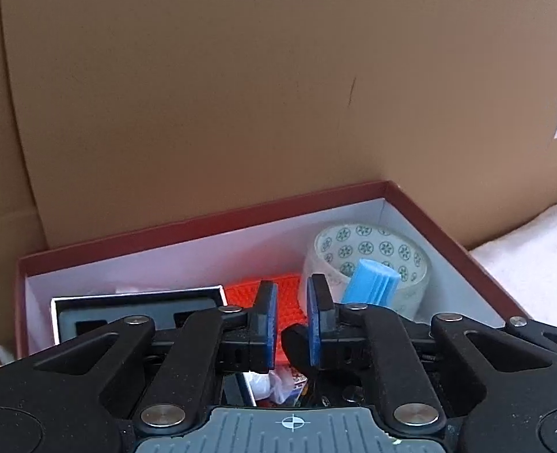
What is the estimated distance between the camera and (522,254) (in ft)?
1.485

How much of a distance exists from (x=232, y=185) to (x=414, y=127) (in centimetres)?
15.5

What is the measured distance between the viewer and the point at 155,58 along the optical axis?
0.207 m

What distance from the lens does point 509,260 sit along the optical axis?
17.35 inches

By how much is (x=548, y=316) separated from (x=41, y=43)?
1.557 ft

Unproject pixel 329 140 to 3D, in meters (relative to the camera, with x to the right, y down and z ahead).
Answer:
(0.036, -0.059, 0.295)

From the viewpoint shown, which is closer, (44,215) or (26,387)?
(26,387)

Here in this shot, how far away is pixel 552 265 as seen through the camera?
435 millimetres

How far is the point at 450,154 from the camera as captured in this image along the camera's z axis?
370 mm

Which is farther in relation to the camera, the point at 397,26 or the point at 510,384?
the point at 397,26

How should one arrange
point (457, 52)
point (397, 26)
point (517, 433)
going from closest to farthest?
point (517, 433) < point (397, 26) < point (457, 52)

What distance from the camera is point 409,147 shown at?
33.8cm

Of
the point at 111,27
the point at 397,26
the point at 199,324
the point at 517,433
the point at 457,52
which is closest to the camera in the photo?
the point at 517,433

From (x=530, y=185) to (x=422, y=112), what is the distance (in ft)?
0.936

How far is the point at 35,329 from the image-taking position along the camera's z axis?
8.84 inches

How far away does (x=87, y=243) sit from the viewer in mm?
250

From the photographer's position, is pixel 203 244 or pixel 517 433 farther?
pixel 203 244

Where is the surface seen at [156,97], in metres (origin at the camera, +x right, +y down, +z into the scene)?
(-0.067, -0.069, 0.221)

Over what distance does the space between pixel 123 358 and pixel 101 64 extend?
17.0 centimetres

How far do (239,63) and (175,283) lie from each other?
0.156 m

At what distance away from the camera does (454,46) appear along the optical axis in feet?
0.960

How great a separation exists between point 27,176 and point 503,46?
1.250 feet

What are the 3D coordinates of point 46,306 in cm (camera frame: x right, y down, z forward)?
(-15.5, 5.7, 25.6)
